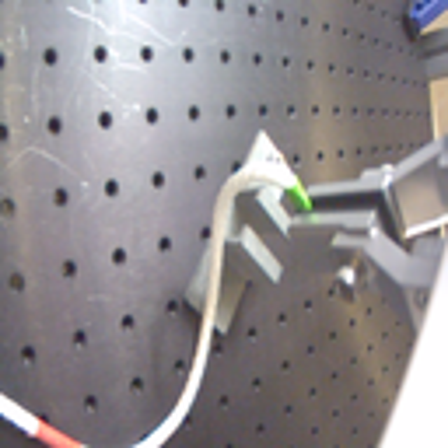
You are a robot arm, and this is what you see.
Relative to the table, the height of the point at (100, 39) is 0.0 in.
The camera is 6.6 in above the table.
